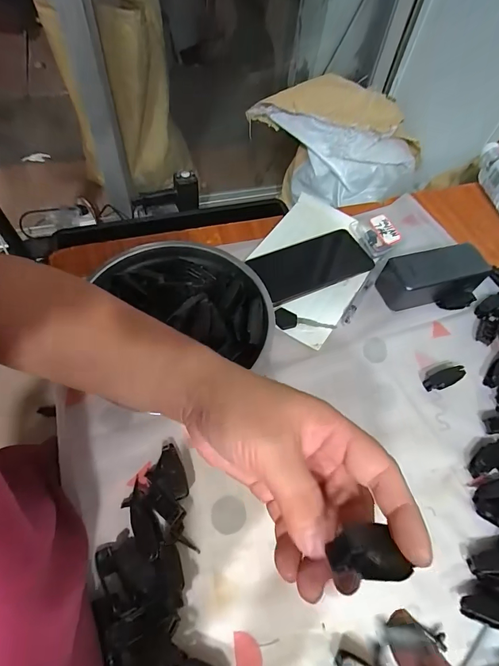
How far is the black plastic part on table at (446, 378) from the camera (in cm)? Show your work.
Opposite edges: (423, 386), (464, 369)
True size ~ 5.2 cm
Apparent size = sqrt((464 - 423)**2 + (386 - 369)**2) = 44 px
Focal length ~ 370 px
Distance = focal length * true size / apparent size = 370 * 5.2 / 44 = 43.7 cm
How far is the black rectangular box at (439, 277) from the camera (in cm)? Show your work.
Opposite edges: (376, 290), (491, 267)
True size ~ 15.2 cm
Apparent size = sqrt((491 - 376)**2 + (290 - 267)**2) = 117 px
Distance = focal length * true size / apparent size = 370 * 15.2 / 117 = 48.1 cm
